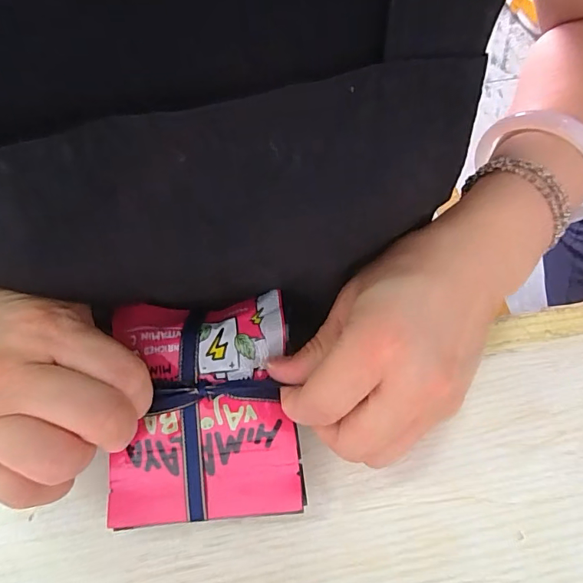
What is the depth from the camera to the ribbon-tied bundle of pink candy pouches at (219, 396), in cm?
22.0
